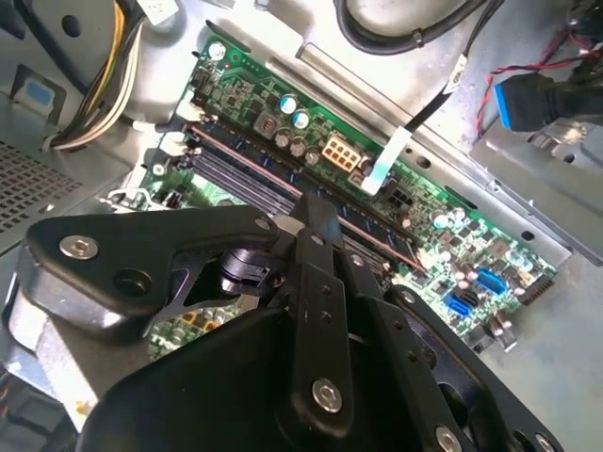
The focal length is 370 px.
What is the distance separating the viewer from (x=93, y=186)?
0.189m

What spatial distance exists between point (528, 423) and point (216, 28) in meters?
0.199

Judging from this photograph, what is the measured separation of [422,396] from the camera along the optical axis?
2.78 inches

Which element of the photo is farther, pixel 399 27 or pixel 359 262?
pixel 399 27

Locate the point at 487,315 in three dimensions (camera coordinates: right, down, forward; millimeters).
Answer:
(126, 61, 249)

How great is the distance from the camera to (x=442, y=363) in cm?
9.9

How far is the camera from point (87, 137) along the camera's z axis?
195 mm

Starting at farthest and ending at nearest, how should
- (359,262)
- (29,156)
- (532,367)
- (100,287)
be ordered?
(532,367) > (29,156) > (359,262) > (100,287)

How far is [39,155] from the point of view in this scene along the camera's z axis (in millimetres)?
184

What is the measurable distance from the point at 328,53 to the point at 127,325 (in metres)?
0.175

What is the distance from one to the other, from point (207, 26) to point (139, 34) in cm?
3.6

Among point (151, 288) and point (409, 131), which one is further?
point (409, 131)

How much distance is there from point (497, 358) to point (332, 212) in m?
0.174

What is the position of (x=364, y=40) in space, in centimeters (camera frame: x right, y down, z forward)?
(3.2, -9.3, 18.6)

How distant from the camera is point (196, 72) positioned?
0.188m

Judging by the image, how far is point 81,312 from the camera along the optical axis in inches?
2.53

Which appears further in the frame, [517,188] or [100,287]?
[517,188]

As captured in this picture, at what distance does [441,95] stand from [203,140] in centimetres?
12.4

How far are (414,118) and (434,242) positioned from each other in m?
0.079

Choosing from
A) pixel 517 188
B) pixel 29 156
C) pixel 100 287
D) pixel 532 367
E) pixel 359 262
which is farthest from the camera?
pixel 532 367

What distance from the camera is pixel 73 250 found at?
69 millimetres

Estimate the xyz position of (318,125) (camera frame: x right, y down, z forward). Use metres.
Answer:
(0.010, -0.053, 0.197)

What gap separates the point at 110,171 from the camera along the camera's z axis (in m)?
0.207
